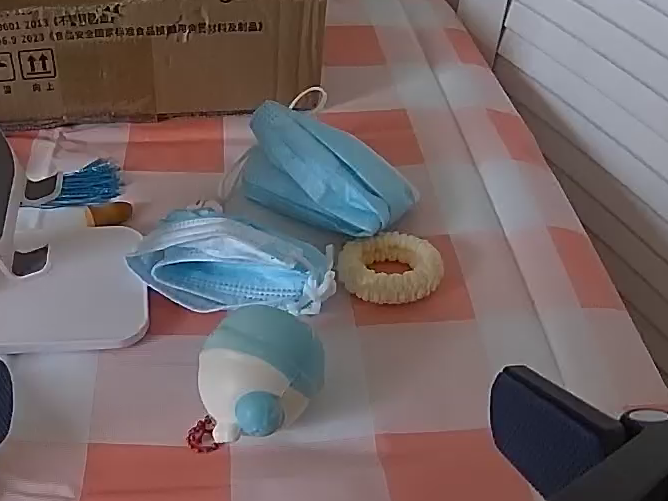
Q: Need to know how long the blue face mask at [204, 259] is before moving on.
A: around 0.082 metres
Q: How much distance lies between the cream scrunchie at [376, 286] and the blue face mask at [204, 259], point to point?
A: around 0.076 metres
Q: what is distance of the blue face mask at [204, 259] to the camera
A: around 0.317 metres
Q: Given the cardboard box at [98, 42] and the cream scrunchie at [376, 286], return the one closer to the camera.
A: the cream scrunchie
